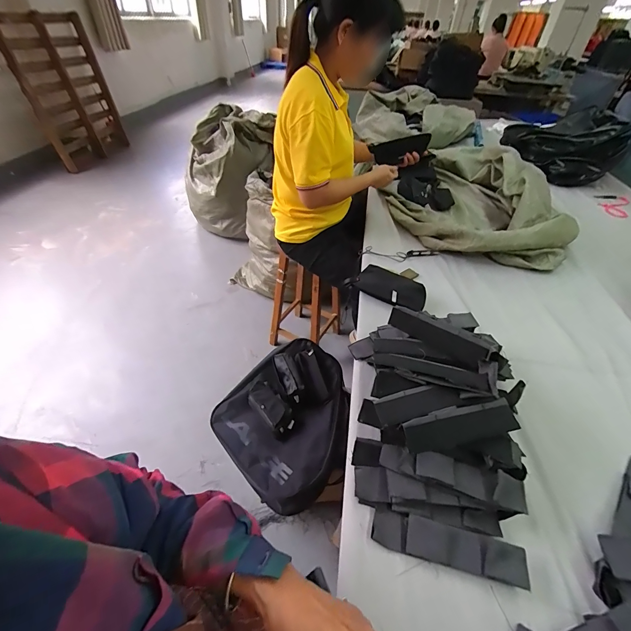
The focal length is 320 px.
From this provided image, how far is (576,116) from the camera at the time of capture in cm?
173.8

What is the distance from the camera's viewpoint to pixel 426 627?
1.262 ft

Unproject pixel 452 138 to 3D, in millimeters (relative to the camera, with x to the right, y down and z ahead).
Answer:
(783, -1009, 1830)

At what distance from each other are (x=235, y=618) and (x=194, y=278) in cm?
182.6

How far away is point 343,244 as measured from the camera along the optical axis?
4.019ft

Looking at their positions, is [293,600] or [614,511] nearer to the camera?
[293,600]

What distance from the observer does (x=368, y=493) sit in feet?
1.55

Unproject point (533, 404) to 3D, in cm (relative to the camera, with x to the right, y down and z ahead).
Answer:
(40.9, 16.7, 60.2)

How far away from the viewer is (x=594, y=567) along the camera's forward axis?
424mm

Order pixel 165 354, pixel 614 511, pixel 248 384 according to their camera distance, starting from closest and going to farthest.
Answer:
pixel 614 511 < pixel 248 384 < pixel 165 354

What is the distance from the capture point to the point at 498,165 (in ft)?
4.27

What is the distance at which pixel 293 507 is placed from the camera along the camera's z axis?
856mm

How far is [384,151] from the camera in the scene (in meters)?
1.10

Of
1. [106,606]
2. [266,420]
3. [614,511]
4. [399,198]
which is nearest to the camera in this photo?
[106,606]

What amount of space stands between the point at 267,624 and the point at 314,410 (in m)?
0.71

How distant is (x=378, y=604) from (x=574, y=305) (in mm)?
850

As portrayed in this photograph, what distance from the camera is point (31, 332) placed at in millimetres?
1690

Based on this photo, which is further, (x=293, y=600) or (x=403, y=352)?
(x=403, y=352)

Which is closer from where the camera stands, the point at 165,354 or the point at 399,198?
the point at 399,198

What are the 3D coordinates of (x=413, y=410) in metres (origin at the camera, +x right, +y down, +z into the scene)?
(0.152, 0.147, 0.496)

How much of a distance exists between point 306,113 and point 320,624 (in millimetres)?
999

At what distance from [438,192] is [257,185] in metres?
0.87

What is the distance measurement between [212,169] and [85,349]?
4.258ft
